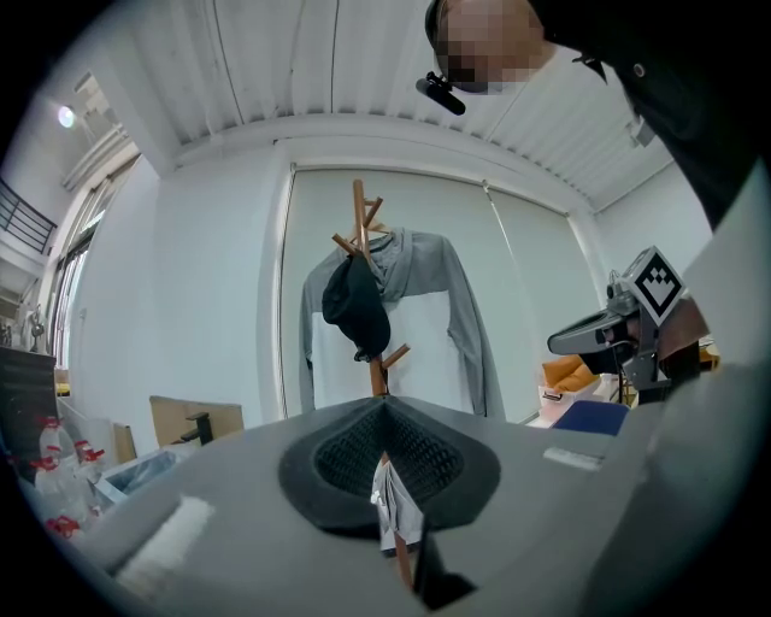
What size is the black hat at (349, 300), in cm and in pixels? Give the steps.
Actual span ≈ 22.2 cm
Edges: (339, 267), (369, 360)
Span in the image = sqrt((369 - 339)^2 + (360 - 267)^2) = 98 px
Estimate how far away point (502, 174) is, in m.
1.464
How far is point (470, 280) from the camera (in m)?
1.194
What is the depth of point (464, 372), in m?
0.341
